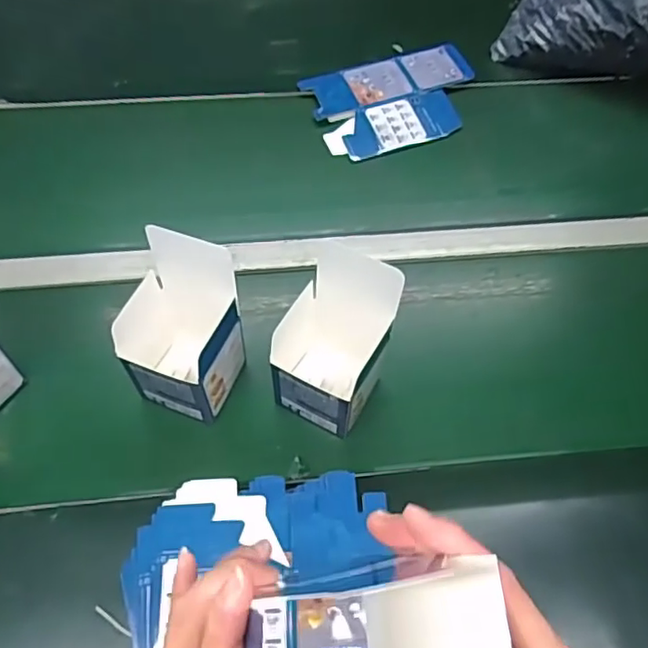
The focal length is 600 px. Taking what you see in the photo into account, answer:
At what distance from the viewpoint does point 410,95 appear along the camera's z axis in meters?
0.81

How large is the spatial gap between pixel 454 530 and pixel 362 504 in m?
0.27

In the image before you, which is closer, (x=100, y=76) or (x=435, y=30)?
(x=100, y=76)

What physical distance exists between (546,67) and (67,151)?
655 mm

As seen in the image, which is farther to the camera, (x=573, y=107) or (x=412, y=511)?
(x=573, y=107)

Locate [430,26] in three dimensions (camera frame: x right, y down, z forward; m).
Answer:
(0.161, -0.452, 0.915)

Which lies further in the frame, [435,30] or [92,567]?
[435,30]

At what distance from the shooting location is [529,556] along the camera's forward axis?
0.54 metres

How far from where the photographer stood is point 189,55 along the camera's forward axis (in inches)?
31.90

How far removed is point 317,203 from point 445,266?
17.9 centimetres

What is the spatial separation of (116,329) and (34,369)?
191 mm

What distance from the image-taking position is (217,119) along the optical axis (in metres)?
0.77

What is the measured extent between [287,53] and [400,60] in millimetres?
161

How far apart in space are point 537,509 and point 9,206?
724mm

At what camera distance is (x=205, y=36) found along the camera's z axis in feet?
2.65

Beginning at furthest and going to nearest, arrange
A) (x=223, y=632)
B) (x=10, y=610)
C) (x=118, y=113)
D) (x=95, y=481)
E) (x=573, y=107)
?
1. (x=573, y=107)
2. (x=118, y=113)
3. (x=95, y=481)
4. (x=10, y=610)
5. (x=223, y=632)

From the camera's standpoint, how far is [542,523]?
554 millimetres

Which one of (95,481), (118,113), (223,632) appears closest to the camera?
(223,632)

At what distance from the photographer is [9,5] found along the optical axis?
81.0 centimetres

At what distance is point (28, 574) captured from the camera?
0.52 m

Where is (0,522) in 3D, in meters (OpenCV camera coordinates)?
(-0.287, 0.176, 0.534)

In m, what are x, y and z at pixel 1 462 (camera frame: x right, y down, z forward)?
(-0.347, 0.149, 0.649)

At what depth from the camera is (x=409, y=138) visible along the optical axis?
0.78 m
